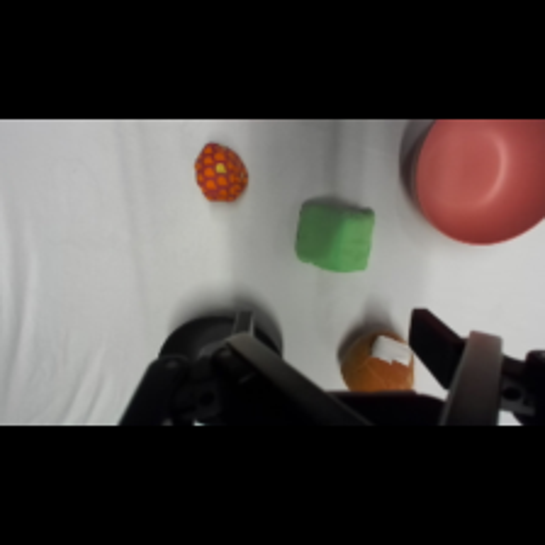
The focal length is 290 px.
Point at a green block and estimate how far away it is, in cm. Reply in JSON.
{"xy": [329, 237], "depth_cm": 37.5}
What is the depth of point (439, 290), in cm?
43.3
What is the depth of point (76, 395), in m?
0.484
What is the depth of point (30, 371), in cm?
47.2
